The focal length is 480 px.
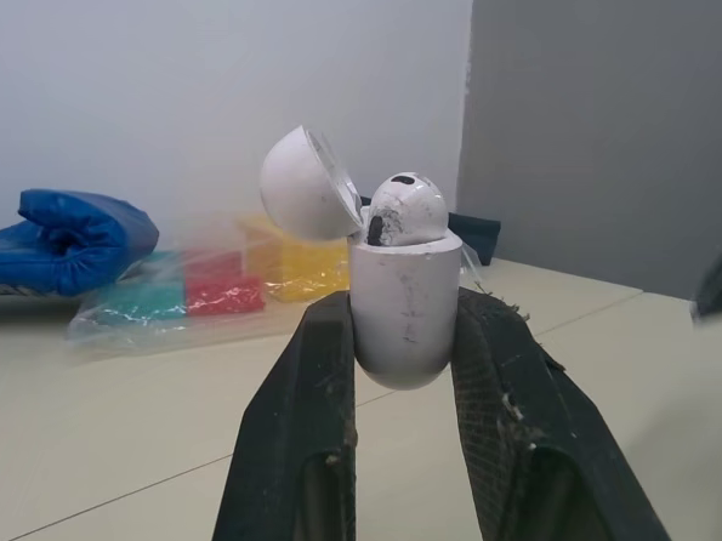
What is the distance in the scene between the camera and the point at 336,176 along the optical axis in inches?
3.16

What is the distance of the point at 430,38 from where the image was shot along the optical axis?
85.5 centimetres

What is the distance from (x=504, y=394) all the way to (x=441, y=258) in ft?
0.082

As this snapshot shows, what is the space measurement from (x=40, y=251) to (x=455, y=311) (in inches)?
19.47

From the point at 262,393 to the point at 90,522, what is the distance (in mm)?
182

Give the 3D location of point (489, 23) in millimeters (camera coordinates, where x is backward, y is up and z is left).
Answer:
(-843, 460, -239)

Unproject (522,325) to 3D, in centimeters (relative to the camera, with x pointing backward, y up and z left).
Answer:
(-7.5, -0.9, -2.6)

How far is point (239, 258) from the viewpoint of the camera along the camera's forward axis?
497mm

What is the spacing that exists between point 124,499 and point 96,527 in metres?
0.018

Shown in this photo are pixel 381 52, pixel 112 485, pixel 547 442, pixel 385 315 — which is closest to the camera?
pixel 547 442

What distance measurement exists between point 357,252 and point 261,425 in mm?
33

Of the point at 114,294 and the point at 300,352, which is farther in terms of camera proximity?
the point at 114,294

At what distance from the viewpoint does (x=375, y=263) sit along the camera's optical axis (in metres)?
0.078

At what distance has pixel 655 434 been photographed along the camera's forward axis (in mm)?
245

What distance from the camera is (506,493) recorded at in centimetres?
6.1

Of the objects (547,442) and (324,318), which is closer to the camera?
(547,442)

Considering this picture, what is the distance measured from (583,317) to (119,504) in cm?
43.3

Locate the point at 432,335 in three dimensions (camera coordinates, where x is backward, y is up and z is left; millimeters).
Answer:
(-82, -11, -13)

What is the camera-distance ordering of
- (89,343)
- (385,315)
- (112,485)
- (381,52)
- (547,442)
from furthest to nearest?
(381,52) → (89,343) → (112,485) → (385,315) → (547,442)

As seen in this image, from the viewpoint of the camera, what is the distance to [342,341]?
74 mm

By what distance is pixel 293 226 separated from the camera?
0.261 ft

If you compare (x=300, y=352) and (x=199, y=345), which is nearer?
(x=300, y=352)

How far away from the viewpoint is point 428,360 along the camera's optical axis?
0.273ft
